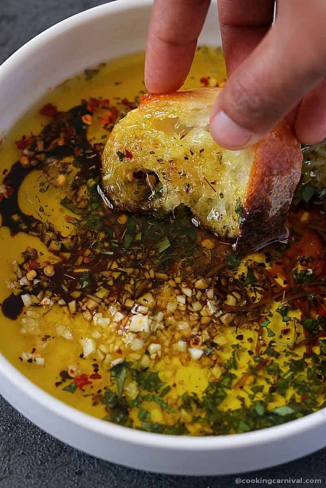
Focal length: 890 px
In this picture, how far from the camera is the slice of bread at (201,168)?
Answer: approximately 316 mm
